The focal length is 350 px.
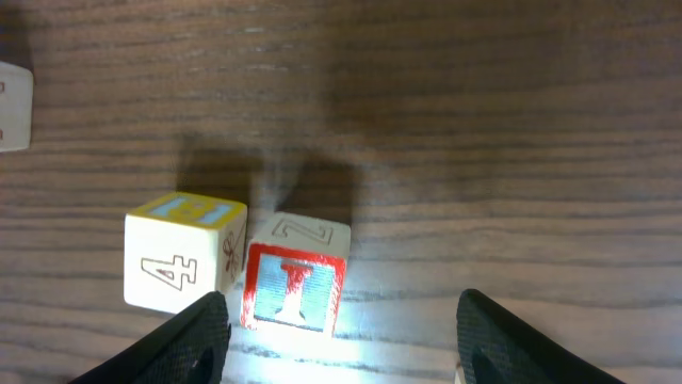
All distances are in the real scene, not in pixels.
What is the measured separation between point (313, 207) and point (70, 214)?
0.327ft

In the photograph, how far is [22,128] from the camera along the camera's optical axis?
0.129 m

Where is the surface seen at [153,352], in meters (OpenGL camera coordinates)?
(-0.033, -0.029, -0.062)

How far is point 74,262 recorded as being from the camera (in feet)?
0.471

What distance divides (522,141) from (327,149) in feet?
0.225

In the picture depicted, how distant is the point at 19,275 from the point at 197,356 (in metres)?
0.126

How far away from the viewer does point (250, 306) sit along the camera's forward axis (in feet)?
0.351

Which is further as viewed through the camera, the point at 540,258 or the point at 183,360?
the point at 540,258

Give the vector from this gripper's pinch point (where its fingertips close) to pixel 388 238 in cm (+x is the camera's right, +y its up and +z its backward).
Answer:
(1.9, 1.7, -3.7)

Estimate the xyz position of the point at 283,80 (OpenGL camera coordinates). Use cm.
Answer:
(-1.9, 3.9, -12.2)

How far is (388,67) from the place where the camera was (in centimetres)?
11.8

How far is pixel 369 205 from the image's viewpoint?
129 mm

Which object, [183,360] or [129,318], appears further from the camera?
[129,318]

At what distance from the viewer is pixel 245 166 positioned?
0.425 ft

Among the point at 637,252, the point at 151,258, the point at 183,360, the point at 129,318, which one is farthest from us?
the point at 129,318

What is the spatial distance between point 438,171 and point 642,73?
0.073 metres

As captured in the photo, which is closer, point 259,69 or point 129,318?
point 259,69

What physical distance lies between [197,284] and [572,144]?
13.4 cm

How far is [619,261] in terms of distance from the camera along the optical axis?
0.127 metres

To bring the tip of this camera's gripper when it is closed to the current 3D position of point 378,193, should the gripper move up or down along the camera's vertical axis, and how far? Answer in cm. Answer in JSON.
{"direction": "up", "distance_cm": 3.4}

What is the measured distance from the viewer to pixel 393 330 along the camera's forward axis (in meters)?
0.140

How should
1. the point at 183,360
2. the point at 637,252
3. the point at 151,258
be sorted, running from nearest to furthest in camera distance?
the point at 183,360 < the point at 151,258 < the point at 637,252

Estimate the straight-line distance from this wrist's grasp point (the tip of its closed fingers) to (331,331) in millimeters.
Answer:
16

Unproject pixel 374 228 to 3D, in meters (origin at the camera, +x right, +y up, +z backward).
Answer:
(0.014, -0.015, -0.131)

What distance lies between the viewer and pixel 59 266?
14.4 cm

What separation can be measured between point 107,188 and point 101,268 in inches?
1.38

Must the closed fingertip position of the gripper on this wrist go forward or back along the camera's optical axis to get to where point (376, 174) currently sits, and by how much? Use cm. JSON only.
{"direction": "forward", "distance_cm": 3.2}
